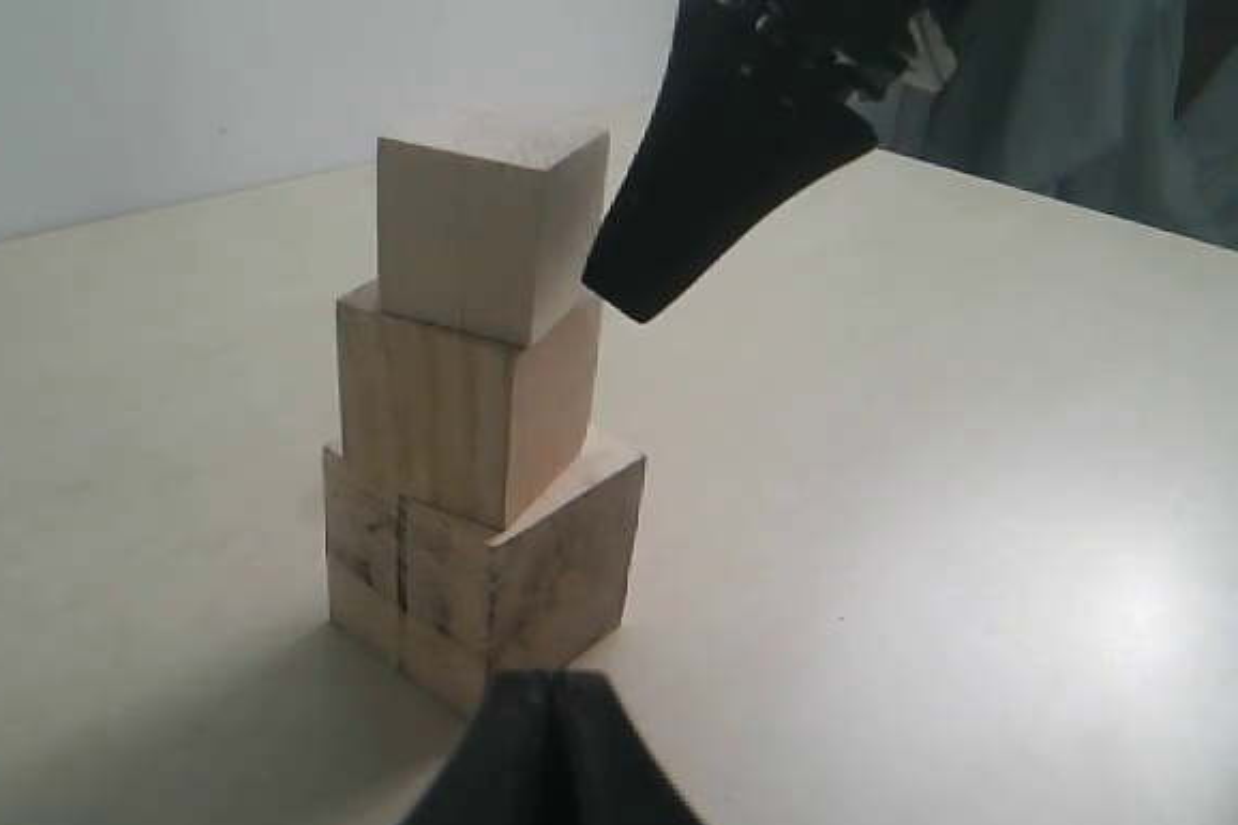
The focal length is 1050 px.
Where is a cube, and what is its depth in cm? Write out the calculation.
Position in the image: (489, 198)
Endpoints: (470, 332), (499, 117)
Size in pixels = sqrt((499 - 470)^2 + (332 - 117)^2) = 217 px
True size: about 6.0 cm
Distance = focal length * true size / size in pixels = 1050 * 6.0 / 217 = 29.0 cm
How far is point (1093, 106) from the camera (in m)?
1.691
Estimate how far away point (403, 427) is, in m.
0.321
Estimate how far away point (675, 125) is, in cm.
25.8
